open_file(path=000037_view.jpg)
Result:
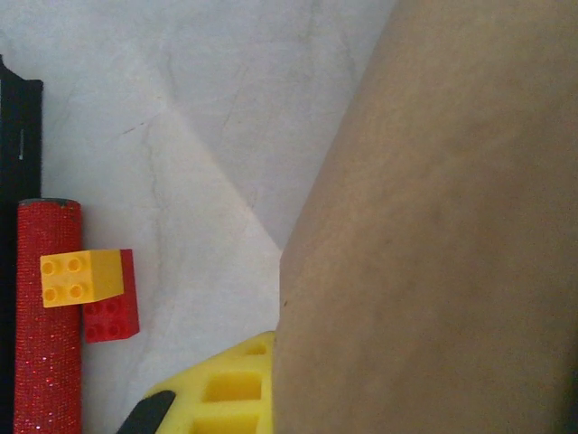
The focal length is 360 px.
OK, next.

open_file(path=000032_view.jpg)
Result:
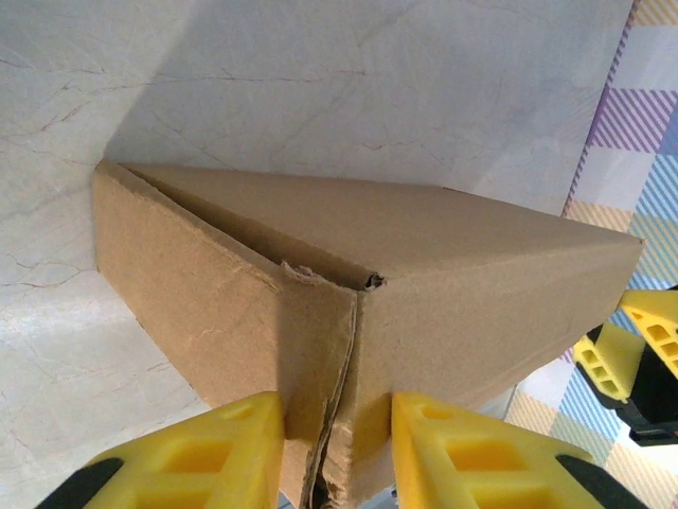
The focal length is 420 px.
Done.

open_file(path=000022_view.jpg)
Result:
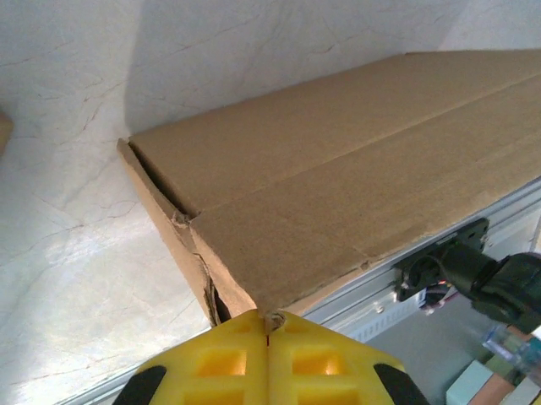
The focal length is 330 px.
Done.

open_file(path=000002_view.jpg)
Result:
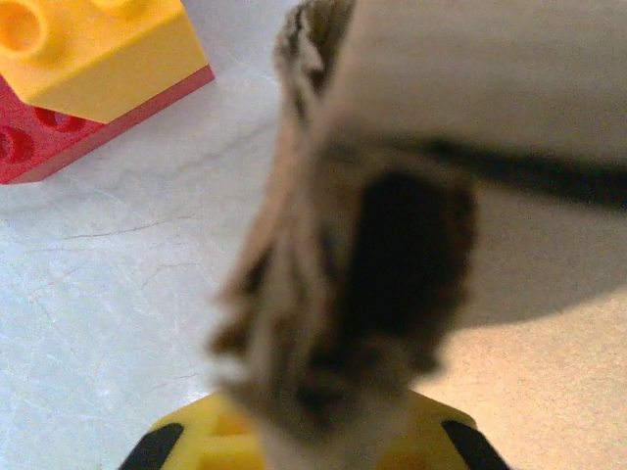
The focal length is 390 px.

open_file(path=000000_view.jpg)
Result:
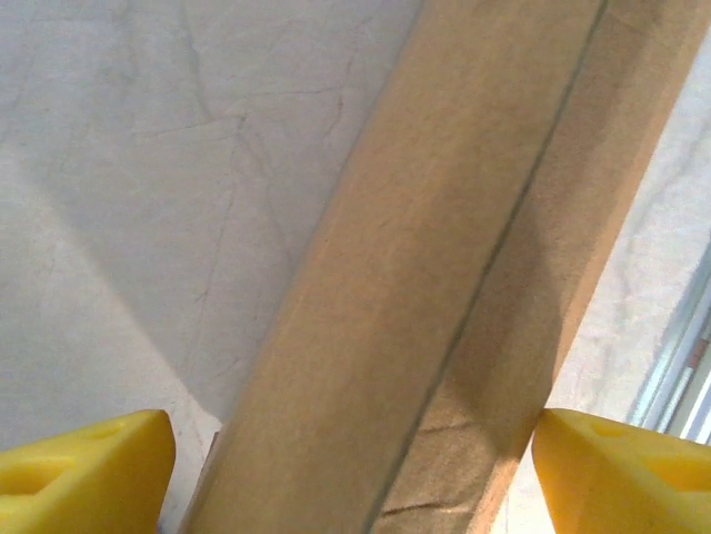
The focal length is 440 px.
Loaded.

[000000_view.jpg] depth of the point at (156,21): 9.1 inches
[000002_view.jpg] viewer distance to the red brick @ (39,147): 3.9 inches
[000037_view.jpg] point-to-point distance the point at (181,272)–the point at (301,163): 4.9 inches
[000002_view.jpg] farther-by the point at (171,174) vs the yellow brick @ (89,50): 2.4 inches
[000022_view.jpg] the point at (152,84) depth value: 9.0 inches
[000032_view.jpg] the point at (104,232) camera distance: 7.0 inches
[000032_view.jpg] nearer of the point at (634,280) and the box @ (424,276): the box @ (424,276)
